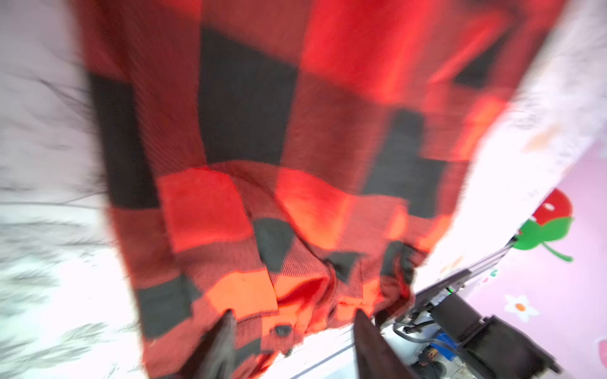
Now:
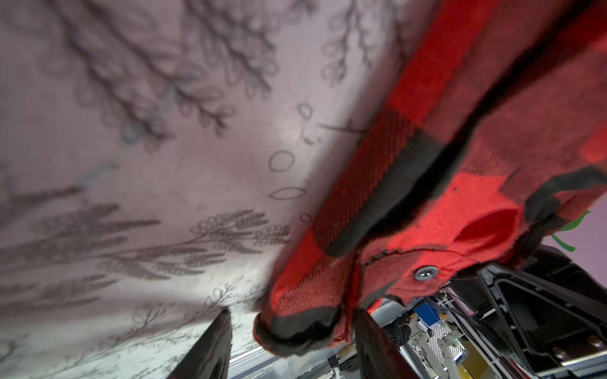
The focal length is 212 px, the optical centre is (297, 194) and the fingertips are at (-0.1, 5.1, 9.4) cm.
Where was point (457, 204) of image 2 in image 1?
[256, 287]
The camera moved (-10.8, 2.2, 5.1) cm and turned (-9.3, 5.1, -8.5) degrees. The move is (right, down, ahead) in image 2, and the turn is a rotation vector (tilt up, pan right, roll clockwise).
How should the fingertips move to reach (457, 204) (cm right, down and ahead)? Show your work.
In image 1: (256, 287)
Lens distortion: small
Without the rotation = (256, 287) rotated by (9.3, -5.1, 8.5) degrees = (228, 242)
Shift in x = 228 − 457 = -229 px
Pixels from centre = 228 − 297 = -69 px
Depth = (focal length × move right − pixels from centre × move ahead) / shift = (212 × (-10.8) − (-69) × 5.1) / (-229) = (-2289.6 − (-351.9)) / (-229) = -1937.7 / (-229) = 8.5 cm
Right of the camera = (x − centre x) × depth / focal length = (457 − 297) × 8.5 / 212 = 6.4 cm
Down from the camera = (y − centre y) × depth / focal length = (204 − 194) × 8.5 / 212 = 0.4 cm
From the fingertips = (right, down, depth) − fingertips = (6.4, 0.4, 8.5) − (-0.1, 5.1, 9.4) = (6.5, -4.7, -0.9) cm
Is that point where the fingertips would close? no
